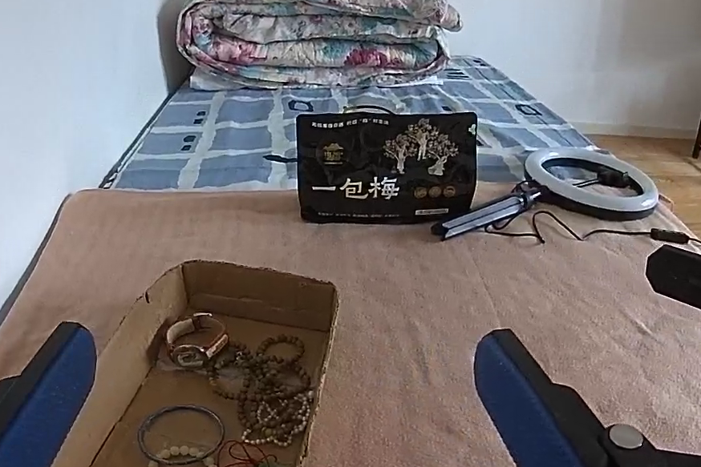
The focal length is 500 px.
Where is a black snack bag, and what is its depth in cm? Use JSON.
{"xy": [387, 170], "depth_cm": 62.5}
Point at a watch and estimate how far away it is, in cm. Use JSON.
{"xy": [196, 342], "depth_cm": 45.1}
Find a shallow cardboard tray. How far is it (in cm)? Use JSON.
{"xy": [127, 338], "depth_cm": 40.4}
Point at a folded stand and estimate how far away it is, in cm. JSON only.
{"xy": [488, 211], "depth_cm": 62.9}
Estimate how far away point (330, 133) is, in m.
0.617
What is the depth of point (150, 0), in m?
1.110
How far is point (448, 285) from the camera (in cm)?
53.3
